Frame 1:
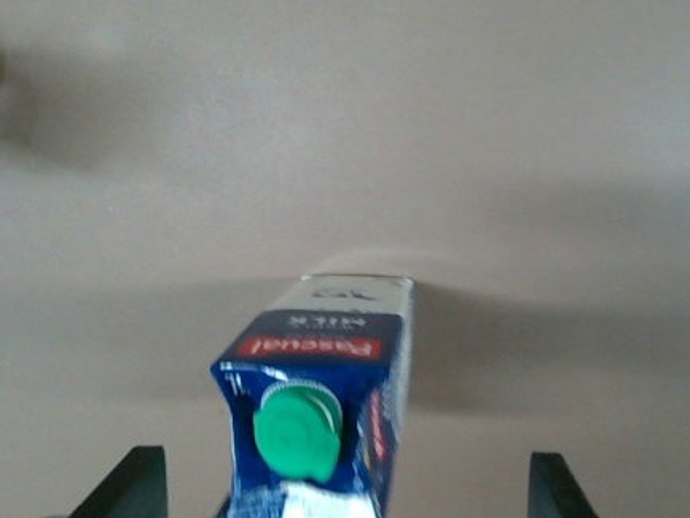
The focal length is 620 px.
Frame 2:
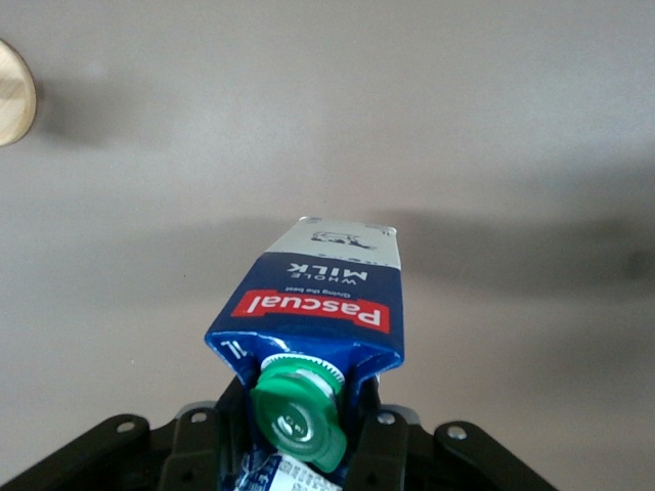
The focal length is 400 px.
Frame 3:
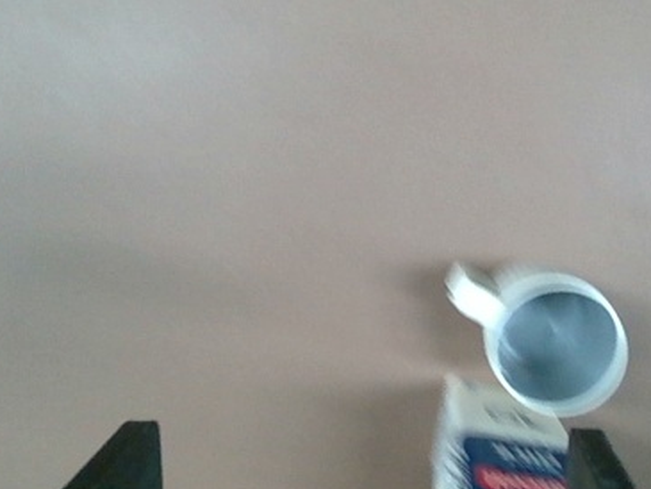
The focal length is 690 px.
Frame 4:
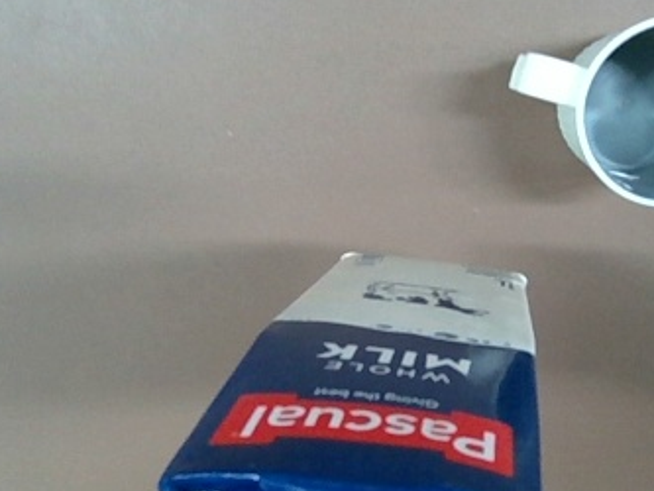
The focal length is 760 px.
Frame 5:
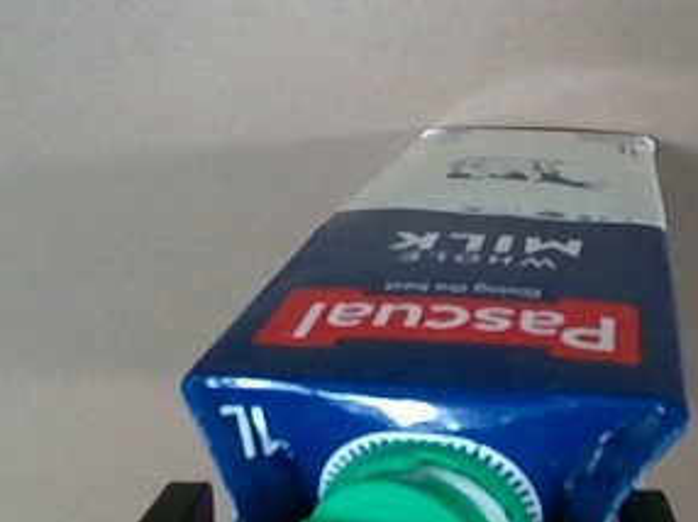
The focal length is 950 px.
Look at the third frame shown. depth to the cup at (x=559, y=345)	50.0 centimeters
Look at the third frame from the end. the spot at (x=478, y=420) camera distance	44.6 centimeters
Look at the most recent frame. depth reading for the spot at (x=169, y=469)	37.5 centimeters
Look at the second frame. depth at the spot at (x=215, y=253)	50.0 centimeters
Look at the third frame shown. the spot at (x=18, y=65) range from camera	54.2 centimeters
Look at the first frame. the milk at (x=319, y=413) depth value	22.1 centimeters
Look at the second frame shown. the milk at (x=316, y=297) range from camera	15.8 centimeters
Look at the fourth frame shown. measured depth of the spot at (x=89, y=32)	45.7 centimeters
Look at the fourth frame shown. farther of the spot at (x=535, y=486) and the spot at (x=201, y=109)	the spot at (x=201, y=109)
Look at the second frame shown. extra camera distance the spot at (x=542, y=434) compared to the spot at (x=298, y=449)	38.1 centimeters
